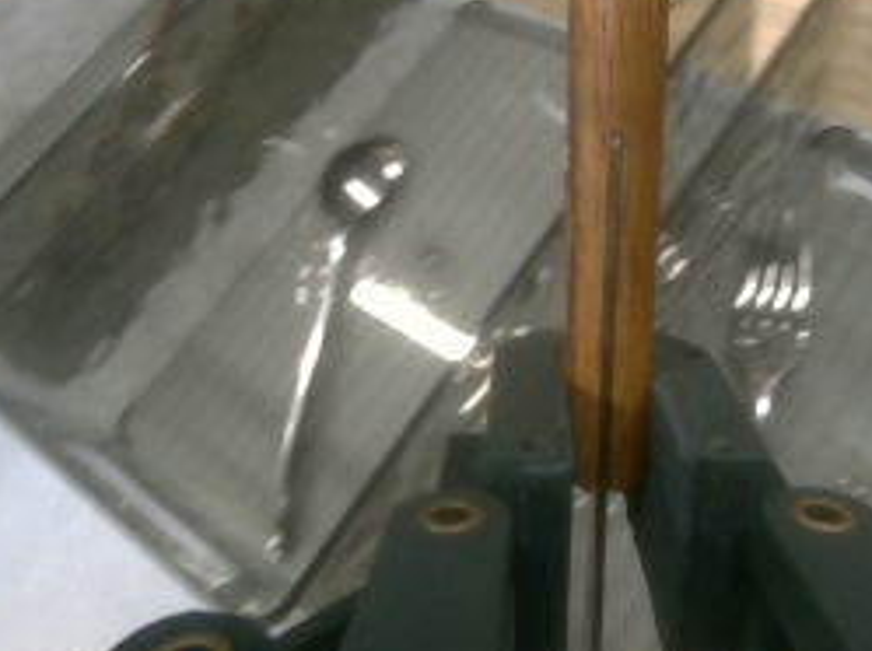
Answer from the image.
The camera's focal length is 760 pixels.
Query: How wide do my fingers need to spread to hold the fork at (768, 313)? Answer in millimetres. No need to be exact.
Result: 25 millimeters
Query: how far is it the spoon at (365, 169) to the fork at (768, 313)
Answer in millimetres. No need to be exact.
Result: 181 millimeters
